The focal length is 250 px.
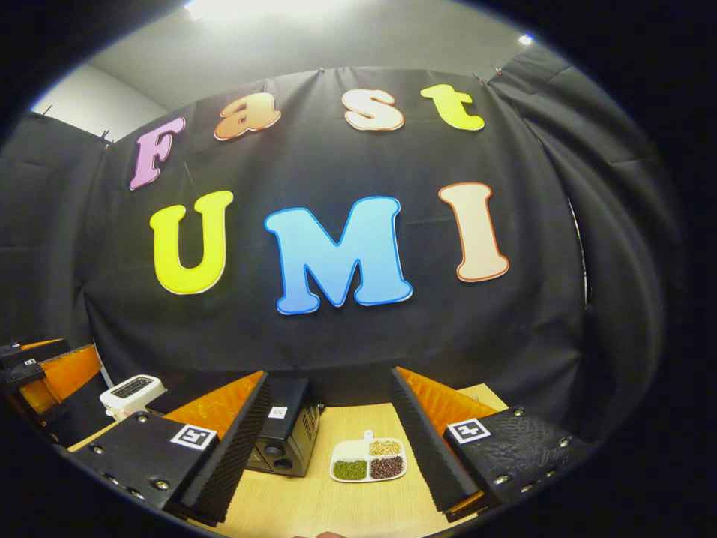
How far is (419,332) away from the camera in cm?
58.7

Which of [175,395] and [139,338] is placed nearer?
[175,395]

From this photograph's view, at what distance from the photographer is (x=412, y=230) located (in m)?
0.585

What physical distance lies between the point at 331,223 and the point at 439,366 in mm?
523

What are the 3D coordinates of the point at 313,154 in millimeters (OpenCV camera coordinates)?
(-112, -355, 575)

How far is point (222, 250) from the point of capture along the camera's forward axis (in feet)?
1.814

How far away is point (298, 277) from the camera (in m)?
0.569

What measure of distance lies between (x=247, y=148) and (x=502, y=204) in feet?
2.516

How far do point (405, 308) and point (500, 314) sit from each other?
0.298 meters

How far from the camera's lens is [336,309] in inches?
22.72

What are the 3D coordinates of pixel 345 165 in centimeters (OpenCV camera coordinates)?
(-2.6, -30.9, 57.9)

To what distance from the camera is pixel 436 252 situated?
0.587m

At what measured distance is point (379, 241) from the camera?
1.900 feet

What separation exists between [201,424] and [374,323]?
534 mm

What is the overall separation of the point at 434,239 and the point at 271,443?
0.608 metres

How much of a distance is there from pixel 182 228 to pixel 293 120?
0.498m

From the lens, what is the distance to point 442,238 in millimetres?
588

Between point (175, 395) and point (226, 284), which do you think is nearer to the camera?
point (175, 395)

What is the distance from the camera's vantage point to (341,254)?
574 mm

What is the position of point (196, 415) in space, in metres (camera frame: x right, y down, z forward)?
(-0.072, 0.078, 0.071)
